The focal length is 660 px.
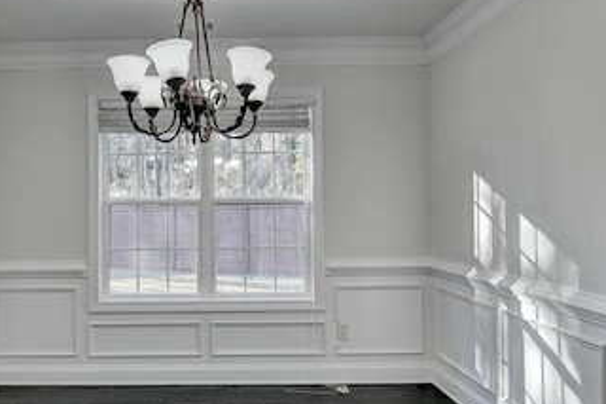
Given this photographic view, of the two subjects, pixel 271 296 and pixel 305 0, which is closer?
pixel 305 0

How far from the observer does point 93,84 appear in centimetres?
476

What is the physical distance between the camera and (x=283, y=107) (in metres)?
4.88

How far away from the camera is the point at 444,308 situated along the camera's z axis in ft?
15.7

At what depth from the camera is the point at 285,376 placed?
4.84m

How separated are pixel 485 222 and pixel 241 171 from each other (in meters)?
1.83

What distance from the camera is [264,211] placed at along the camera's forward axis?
499cm

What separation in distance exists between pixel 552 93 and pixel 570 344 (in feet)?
3.85

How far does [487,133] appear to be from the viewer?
4.02 meters

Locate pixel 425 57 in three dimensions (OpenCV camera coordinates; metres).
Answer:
(0.88, -1.05, 4.98)

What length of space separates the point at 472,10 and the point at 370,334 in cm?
234

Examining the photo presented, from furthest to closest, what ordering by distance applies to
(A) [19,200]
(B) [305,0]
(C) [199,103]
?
(A) [19,200] > (B) [305,0] > (C) [199,103]

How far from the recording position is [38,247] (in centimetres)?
470

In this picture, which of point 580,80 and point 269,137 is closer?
point 580,80

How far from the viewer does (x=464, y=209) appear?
4378mm

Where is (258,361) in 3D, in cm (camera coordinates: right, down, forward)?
(-34, 118, 485)

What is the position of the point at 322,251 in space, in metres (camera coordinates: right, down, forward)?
(0.13, 0.36, 4.89)

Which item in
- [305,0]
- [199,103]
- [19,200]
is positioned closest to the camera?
[199,103]

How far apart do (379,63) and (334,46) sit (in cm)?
36

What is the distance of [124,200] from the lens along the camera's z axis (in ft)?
16.0

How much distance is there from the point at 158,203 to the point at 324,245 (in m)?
1.29

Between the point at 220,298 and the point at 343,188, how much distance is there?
1225 millimetres

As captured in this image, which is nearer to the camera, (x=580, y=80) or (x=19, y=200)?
(x=580, y=80)
